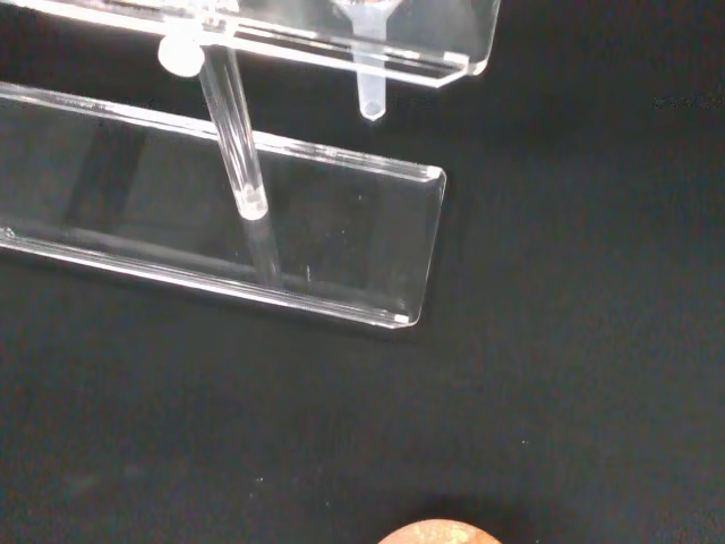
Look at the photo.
### distance pixel column 450, row 491 and pixel column 404, row 56
I need it in centimeters. Answer in JSON.
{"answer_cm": 20.8}

### Pixel column 684, row 212 — depth? I need it in centimeters. Answer in JSON.
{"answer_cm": 38.6}

### How far off is pixel column 58, row 167 from whoever took this picture? I need it in centimeters. Answer in JSON.
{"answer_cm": 38.4}

